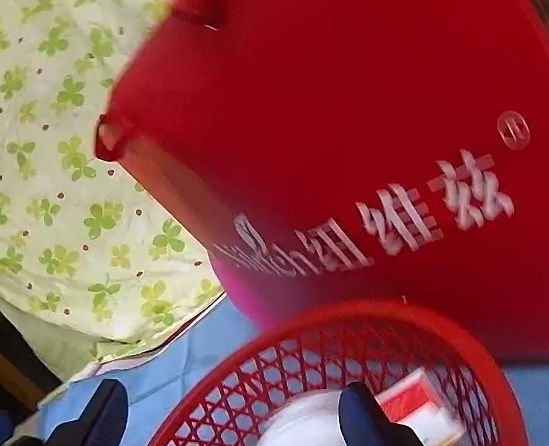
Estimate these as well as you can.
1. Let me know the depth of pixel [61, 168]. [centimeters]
~101.0 cm
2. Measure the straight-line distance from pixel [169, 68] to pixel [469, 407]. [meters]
~0.217 m
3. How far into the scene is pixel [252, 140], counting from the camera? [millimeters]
~191 mm
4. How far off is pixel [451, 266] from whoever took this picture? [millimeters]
~196 mm
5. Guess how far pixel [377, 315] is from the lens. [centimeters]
~20.7 cm
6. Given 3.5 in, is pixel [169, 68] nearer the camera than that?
No
